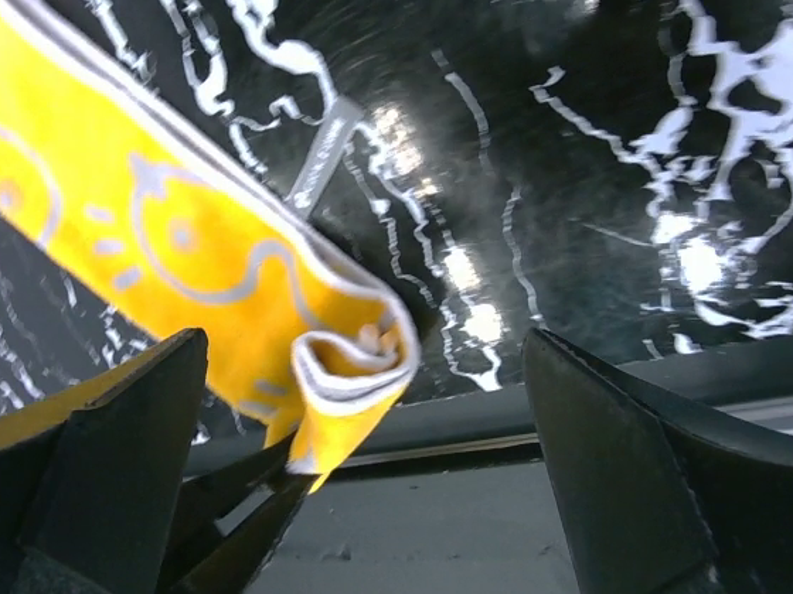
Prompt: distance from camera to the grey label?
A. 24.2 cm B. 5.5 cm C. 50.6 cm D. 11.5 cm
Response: A

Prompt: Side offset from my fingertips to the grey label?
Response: Left 1.7 cm

